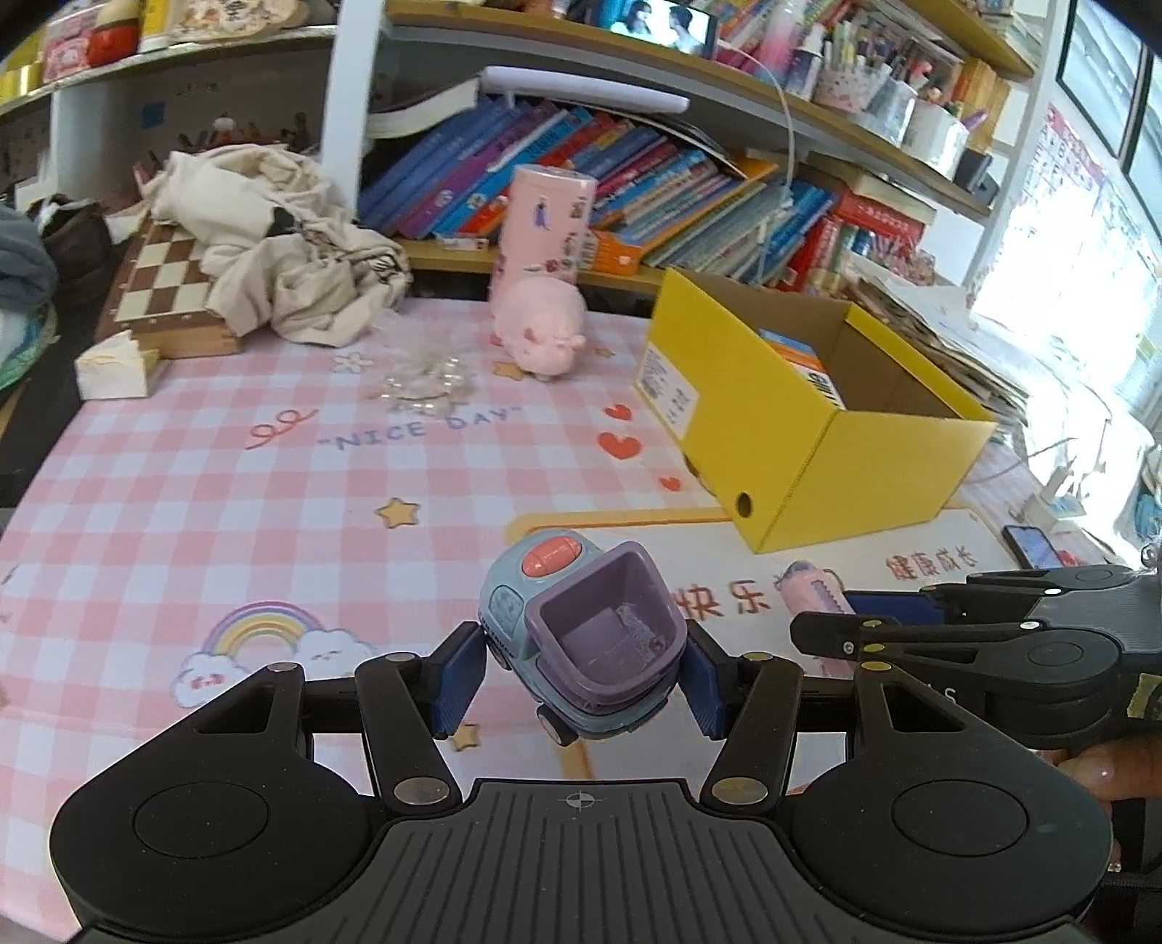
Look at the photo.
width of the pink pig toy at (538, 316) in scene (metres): 0.082
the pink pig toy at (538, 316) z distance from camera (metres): 0.433
